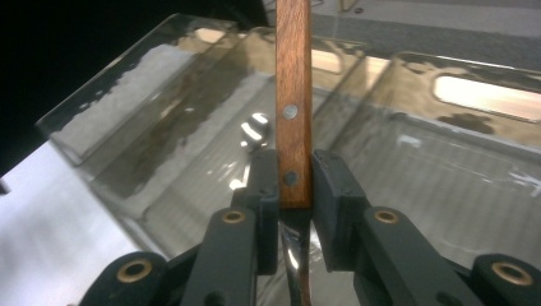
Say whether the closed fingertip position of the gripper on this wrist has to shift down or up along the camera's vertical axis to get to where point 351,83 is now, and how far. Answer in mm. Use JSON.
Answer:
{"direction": "up", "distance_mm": 71}

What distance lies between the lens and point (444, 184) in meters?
0.242

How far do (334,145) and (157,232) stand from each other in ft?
0.697

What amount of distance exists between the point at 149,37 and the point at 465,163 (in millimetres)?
449

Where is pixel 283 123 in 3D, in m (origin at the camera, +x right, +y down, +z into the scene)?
(0.004, -0.010, 0.090)

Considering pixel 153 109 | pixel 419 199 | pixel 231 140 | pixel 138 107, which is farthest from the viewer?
pixel 138 107

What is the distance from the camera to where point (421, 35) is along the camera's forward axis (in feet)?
4.369

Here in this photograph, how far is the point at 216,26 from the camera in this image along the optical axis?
400 millimetres

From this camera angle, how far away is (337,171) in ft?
0.269

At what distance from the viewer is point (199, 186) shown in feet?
1.046

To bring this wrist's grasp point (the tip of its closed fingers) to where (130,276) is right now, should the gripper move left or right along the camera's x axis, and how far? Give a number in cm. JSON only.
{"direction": "left", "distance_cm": 3.6}

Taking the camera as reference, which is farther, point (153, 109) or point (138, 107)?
point (138, 107)

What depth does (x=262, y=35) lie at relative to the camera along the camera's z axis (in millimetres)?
342

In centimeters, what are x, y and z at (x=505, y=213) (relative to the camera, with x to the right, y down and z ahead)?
(18.5, 4.8, 21.6)

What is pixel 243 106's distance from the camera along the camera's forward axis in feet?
1.240

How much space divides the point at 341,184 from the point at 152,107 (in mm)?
295

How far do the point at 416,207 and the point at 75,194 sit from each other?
41.4 centimetres

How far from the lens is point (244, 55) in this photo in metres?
0.349

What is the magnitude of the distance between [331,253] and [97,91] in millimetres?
442

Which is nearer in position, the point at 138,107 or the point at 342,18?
the point at 138,107

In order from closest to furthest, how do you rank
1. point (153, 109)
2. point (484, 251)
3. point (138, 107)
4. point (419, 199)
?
point (484, 251) → point (419, 199) → point (153, 109) → point (138, 107)

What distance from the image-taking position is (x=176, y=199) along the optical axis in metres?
0.318

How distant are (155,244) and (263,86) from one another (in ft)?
0.796

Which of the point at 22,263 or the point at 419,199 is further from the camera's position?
the point at 22,263

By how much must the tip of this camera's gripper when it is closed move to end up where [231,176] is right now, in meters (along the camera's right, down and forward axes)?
(-0.052, 0.020, 0.201)

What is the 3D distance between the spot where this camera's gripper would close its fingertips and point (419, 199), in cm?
17.8

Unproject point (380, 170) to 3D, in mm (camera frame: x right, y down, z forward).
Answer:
(106, 16, 265)
